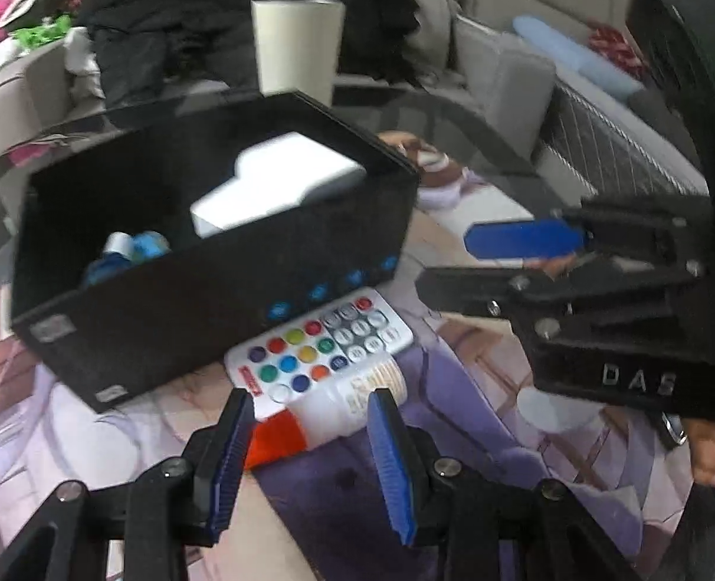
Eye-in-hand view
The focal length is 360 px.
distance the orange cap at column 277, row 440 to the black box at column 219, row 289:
6 centimetres
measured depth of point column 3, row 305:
15 centimetres
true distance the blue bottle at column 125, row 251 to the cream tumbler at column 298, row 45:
23 centimetres
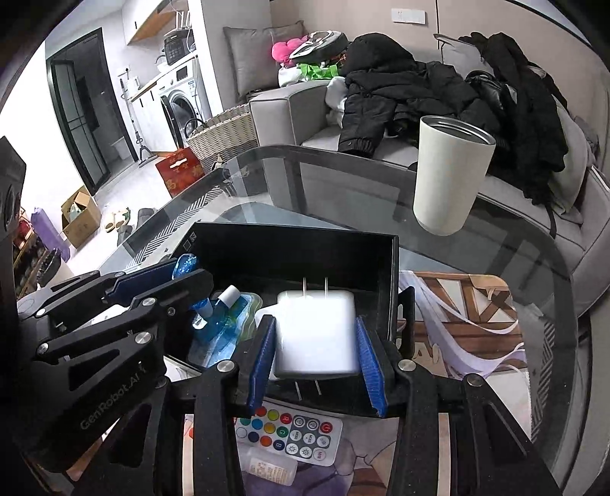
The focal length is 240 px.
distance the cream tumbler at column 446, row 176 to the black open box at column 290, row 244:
16 centimetres
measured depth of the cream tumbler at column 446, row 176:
19 centimetres
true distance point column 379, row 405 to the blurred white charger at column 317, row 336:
4 centimetres
